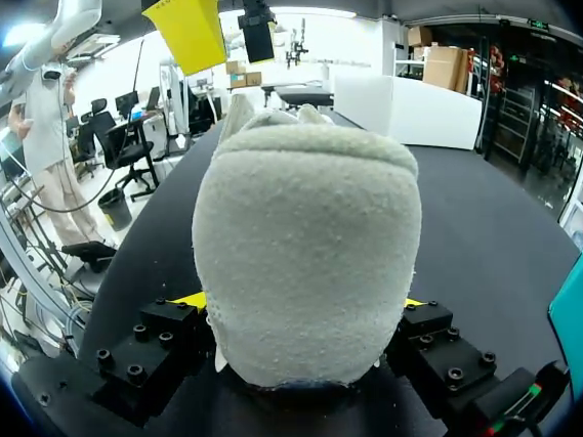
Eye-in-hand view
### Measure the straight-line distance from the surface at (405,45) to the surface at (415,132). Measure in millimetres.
5295 millimetres

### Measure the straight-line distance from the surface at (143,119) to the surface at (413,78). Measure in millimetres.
4756 millimetres

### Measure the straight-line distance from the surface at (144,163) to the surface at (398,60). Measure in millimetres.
5059 millimetres

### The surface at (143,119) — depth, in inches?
53.9 inches

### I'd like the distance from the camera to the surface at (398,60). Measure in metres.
3.367 metres

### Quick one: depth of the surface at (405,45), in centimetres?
325.5 centimetres

